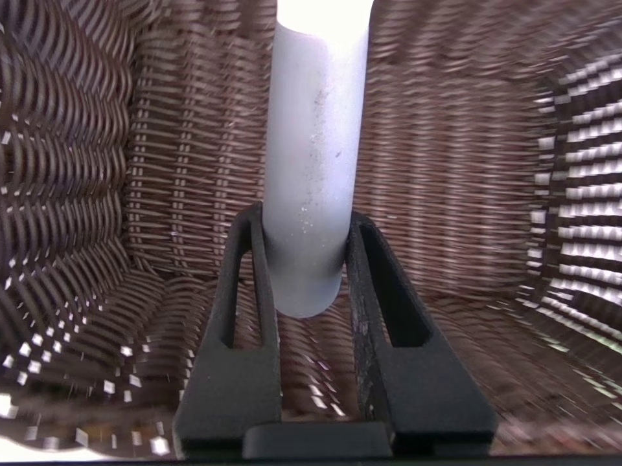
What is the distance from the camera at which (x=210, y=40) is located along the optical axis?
0.677 ft

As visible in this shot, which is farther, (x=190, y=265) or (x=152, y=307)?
(x=190, y=265)

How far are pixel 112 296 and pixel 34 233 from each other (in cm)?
4.8

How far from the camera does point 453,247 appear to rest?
239mm

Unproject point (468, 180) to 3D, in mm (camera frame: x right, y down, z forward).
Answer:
(87, -29, 241)

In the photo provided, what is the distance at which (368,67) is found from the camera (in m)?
0.228

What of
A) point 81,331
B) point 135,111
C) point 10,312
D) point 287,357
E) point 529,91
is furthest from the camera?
point 529,91

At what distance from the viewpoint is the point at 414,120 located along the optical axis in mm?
233

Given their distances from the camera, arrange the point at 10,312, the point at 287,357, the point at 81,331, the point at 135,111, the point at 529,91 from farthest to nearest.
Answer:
1. the point at 529,91
2. the point at 135,111
3. the point at 287,357
4. the point at 81,331
5. the point at 10,312

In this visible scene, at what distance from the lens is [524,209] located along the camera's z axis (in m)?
0.248

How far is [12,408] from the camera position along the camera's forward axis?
0.109 m

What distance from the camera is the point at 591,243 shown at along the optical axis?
0.750ft

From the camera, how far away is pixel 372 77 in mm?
228

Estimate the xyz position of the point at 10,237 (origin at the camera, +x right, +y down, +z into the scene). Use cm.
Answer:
(-9.5, 0.2, 12.2)

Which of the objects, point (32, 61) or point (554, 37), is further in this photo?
point (554, 37)

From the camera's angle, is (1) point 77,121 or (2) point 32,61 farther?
(1) point 77,121

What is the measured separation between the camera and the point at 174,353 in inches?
6.02

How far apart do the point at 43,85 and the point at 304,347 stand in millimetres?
139

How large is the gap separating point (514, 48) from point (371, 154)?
8.9 cm

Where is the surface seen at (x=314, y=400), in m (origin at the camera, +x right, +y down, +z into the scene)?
(0.001, 0.059, 0.146)

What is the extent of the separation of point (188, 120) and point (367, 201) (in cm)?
10.2

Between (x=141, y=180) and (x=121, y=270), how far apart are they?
0.045 meters

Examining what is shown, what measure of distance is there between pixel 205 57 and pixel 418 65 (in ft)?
0.374
